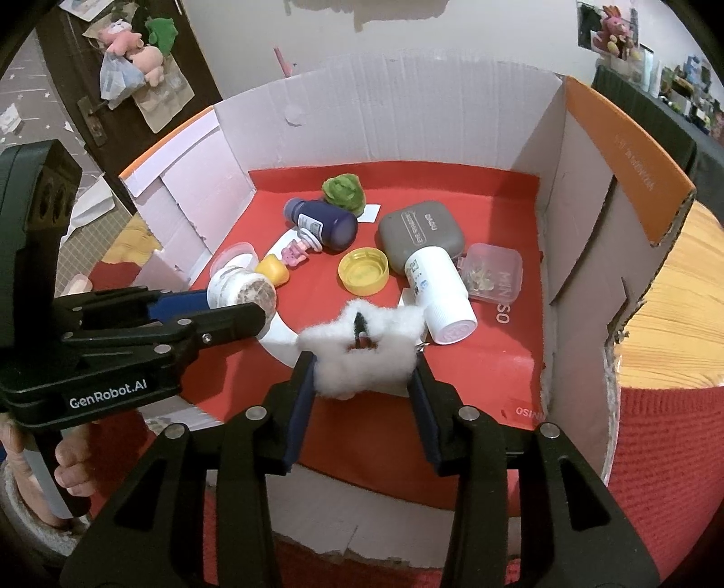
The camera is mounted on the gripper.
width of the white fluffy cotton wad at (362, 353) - 4.8 centimeters.
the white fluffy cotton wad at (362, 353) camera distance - 10.6 centimeters.
